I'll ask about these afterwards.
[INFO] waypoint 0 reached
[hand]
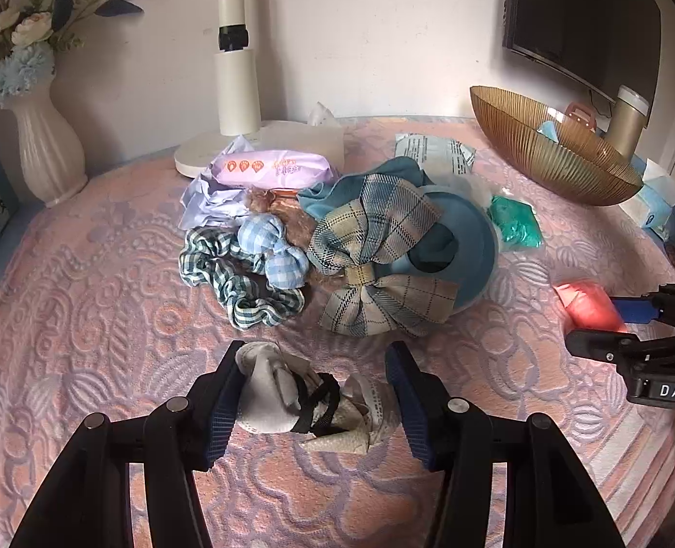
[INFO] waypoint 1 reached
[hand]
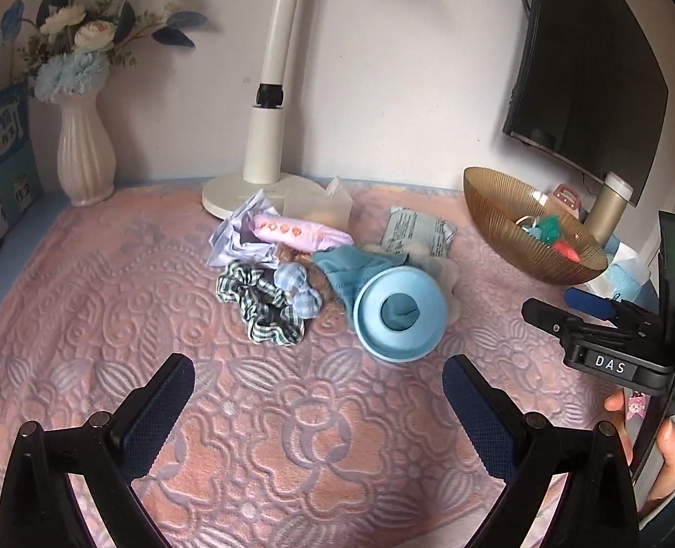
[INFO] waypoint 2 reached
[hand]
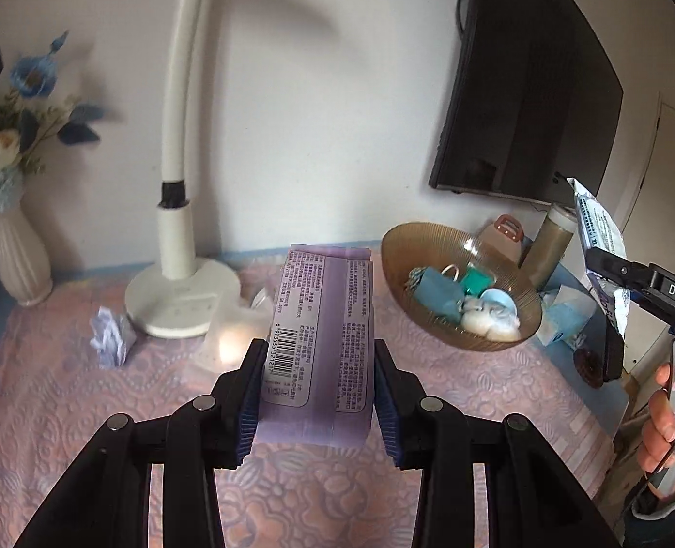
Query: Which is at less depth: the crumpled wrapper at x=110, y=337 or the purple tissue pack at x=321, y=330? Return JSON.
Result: {"value": "purple tissue pack"}
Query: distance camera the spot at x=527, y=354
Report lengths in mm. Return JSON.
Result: {"value_mm": 381}
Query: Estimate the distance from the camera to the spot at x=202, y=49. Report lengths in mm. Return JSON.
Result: {"value_mm": 262}
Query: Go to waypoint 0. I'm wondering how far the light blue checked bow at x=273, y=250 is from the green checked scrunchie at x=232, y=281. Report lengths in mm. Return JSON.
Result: {"value_mm": 30}
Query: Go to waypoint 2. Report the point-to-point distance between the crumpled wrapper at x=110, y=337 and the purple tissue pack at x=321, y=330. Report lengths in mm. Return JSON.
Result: {"value_mm": 255}
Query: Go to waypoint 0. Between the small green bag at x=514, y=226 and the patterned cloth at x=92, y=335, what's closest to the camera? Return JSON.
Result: {"value": "patterned cloth"}
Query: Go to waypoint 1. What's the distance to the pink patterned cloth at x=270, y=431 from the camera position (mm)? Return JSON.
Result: {"value_mm": 156}
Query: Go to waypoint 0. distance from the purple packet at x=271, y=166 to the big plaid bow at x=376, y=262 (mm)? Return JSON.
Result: {"value_mm": 78}
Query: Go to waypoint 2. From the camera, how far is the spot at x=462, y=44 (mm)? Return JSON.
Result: {"value_mm": 306}
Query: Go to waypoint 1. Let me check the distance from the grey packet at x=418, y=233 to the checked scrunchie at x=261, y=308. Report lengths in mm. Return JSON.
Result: {"value_mm": 187}
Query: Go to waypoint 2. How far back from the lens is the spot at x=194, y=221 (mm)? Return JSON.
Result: {"value_mm": 404}
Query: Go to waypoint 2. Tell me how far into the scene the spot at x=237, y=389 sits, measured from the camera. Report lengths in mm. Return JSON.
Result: {"value_mm": 79}
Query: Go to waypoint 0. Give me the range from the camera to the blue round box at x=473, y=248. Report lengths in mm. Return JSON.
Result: {"value_mm": 149}
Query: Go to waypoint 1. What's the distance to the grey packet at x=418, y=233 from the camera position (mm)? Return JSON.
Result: {"value_mm": 310}
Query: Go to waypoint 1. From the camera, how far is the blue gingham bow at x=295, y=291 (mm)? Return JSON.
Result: {"value_mm": 205}
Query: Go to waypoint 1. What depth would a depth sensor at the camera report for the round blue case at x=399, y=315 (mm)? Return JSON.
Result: {"value_mm": 216}
